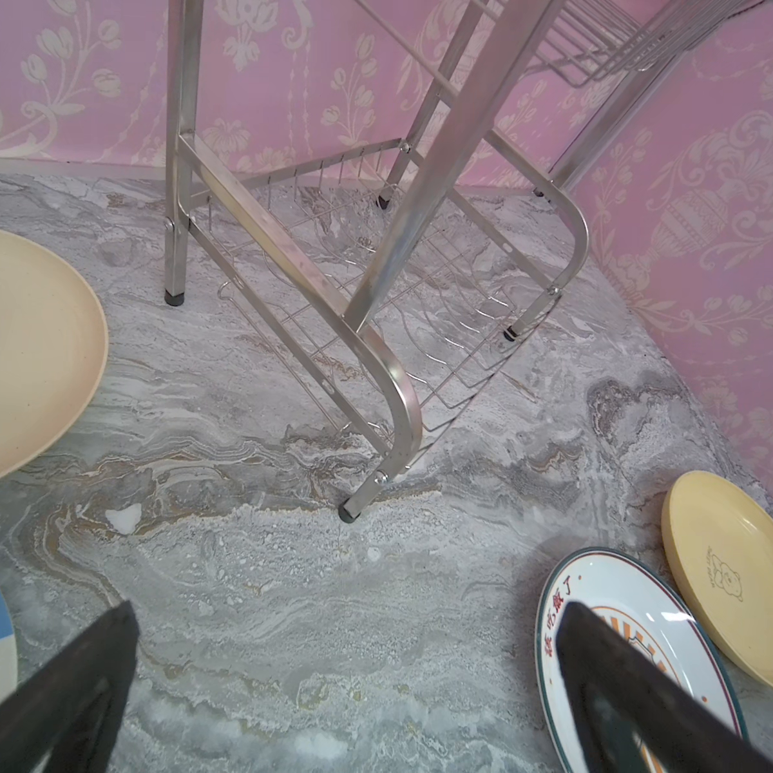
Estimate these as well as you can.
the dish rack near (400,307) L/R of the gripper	right
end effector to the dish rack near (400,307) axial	41 cm
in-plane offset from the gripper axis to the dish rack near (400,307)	right by 7 cm, down by 6 cm
